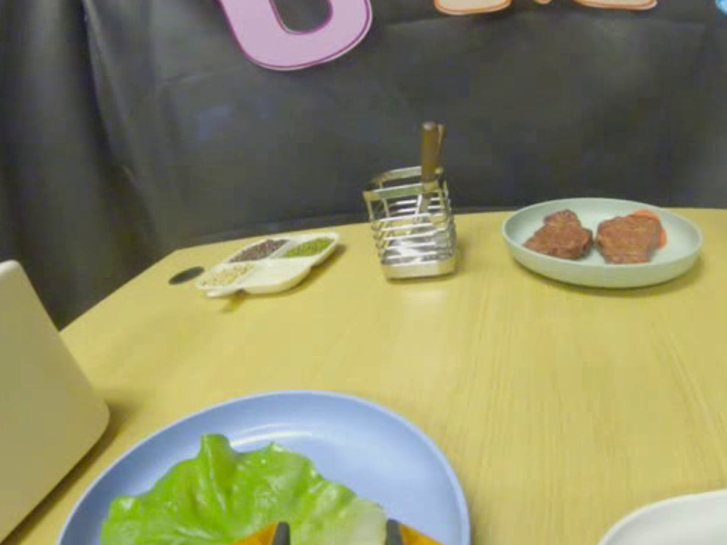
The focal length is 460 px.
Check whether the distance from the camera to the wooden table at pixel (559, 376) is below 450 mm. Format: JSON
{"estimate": true}
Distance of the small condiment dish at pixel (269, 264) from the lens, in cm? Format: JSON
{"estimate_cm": 59.0}
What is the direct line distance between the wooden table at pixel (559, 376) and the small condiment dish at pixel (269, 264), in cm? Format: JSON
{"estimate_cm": 41.3}
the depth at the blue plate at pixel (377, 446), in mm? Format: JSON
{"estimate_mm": 230}
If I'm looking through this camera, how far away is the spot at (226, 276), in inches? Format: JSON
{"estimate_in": 23.0}
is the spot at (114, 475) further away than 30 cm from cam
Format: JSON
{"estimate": false}
